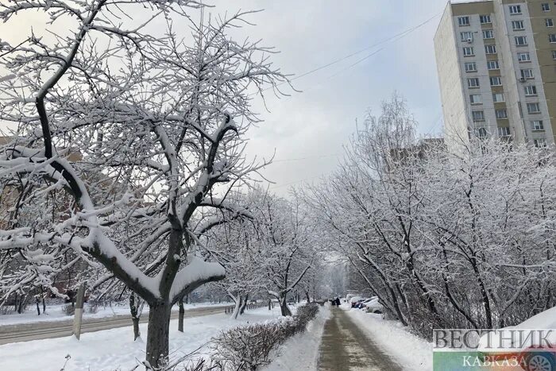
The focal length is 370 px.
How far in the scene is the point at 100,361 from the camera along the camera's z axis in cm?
1055

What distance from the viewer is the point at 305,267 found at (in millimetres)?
26375

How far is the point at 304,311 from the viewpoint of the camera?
21656 mm

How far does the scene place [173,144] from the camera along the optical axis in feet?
20.6

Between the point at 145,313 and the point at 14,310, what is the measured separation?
11.7 meters

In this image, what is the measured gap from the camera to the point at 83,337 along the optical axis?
15445mm

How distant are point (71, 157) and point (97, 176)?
47 centimetres

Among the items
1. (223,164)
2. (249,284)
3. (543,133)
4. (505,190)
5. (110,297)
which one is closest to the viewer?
(223,164)

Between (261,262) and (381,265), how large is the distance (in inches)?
233

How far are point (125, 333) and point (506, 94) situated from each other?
47403mm

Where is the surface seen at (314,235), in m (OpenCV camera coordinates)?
(1.97, 2.73, 20.11)

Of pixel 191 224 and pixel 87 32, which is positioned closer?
pixel 87 32

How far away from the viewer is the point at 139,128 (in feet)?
17.4

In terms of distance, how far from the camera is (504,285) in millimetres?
10492

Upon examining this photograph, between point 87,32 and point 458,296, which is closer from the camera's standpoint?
point 87,32

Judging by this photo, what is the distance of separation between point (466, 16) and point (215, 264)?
5178 centimetres

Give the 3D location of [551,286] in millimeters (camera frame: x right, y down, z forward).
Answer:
(7598, 2801, 10242)

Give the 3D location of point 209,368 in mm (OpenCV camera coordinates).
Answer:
(-808, 2147, 4336)

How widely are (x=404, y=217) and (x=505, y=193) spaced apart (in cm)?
288

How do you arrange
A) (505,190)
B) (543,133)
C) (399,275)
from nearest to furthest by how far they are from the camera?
1. (505,190)
2. (399,275)
3. (543,133)

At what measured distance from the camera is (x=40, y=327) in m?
22.9

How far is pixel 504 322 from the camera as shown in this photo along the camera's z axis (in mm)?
10773
